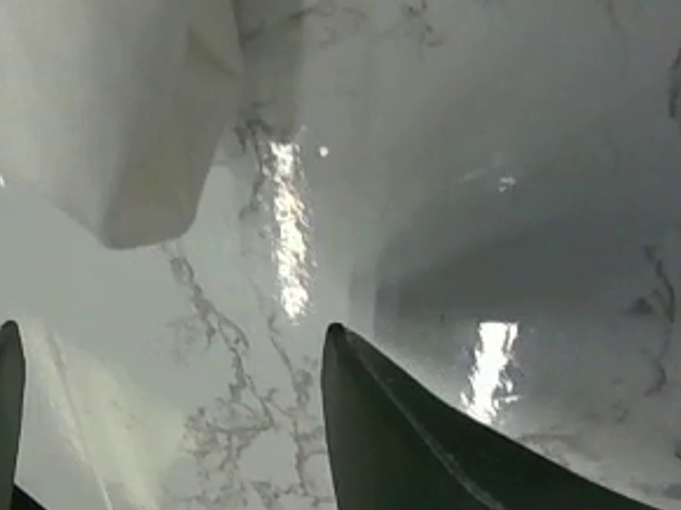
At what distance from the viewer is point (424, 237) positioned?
137mm

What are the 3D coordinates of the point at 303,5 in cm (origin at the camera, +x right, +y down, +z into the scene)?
(-0.5, -3.3, 12.2)

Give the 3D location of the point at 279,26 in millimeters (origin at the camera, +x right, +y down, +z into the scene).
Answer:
(-9, -32, 127)

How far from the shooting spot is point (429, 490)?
3.49 inches

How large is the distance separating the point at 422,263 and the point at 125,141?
48 mm

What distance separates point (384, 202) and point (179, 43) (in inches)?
1.55

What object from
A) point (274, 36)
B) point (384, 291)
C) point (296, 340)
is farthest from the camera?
point (296, 340)

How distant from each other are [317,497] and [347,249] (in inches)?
3.25

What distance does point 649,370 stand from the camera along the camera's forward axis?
12.8 cm

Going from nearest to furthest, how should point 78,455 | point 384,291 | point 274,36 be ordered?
point 274,36, point 384,291, point 78,455

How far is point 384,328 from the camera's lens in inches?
6.14

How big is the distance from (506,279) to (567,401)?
0.072 feet

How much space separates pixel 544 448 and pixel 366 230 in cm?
4.4

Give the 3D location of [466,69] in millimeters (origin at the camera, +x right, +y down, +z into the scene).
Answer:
(15, -23, 114)

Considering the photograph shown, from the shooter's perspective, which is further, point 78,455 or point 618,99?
point 78,455

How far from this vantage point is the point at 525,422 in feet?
0.490

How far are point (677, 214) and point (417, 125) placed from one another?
3.3 cm

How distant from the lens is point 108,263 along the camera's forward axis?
7.95 inches

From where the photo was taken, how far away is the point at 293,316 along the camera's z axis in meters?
0.170

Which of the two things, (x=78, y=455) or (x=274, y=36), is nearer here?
(x=274, y=36)

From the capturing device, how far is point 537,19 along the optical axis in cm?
10.5

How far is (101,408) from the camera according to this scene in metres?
0.259
